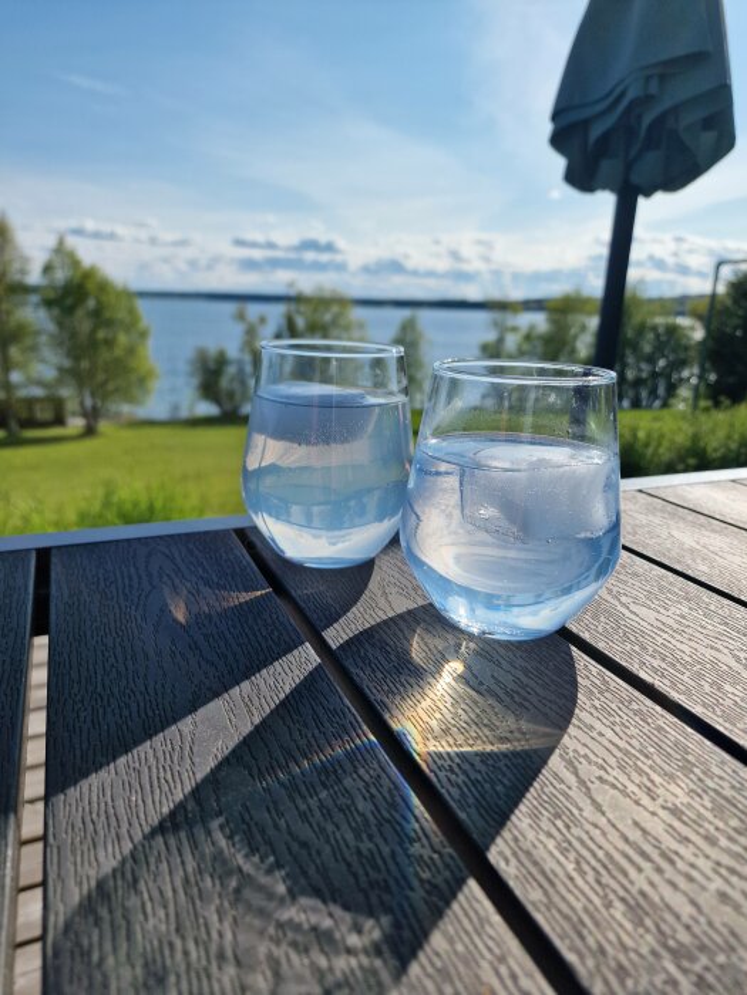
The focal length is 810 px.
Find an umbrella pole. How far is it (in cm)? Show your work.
Position in the image: (615, 279)
Edges: (604, 366), (629, 186)
Size in pixels = √((629 - 604)² + (366 - 186)²) = 182 px
Actual size ≈ 45.0 cm
Depth = focal length · actual size / size in pixels = 810 · 45.0 / 182 = 200.3 cm
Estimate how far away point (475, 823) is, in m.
0.511
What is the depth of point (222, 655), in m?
0.624
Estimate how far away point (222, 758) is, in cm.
54.4
